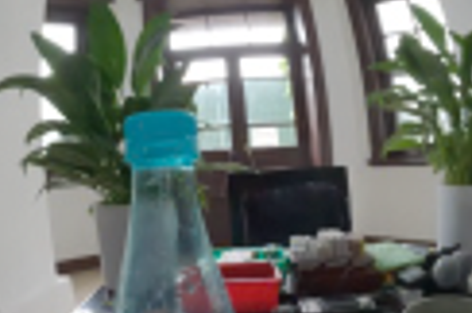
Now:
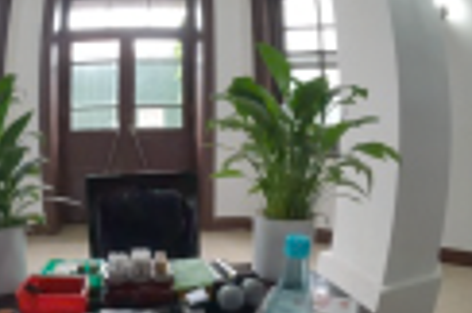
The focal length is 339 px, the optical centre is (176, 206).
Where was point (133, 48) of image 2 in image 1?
[238, 66]
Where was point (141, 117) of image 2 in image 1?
[254, 137]
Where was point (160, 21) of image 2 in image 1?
[261, 37]
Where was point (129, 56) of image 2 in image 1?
[235, 74]
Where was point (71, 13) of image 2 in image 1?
[171, 33]
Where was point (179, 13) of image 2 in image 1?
[279, 28]
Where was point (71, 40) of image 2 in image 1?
[175, 61]
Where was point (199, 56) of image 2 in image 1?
[306, 70]
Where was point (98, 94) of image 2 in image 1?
[209, 114]
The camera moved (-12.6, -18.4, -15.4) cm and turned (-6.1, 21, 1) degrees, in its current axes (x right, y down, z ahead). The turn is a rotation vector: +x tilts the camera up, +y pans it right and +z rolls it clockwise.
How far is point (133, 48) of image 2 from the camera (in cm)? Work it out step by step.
Match in image 1: (238, 66)
Lens distortion: too large to triangulate
Depth ≈ 375.9 cm
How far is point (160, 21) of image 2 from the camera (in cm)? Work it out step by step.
Match in image 1: (261, 37)
Lens distortion: too large to triangulate
Depth ≈ 371.4 cm
